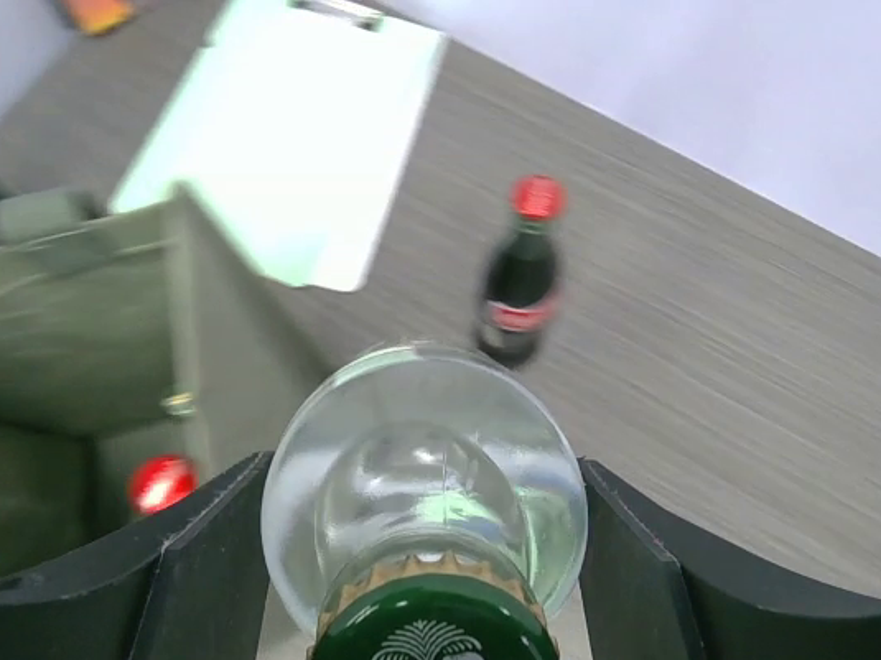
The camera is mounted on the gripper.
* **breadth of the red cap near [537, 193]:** 0.026 m
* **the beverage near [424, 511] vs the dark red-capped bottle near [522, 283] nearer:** the beverage
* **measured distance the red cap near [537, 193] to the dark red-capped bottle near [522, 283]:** 0.079 m
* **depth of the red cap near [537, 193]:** 0.349 m
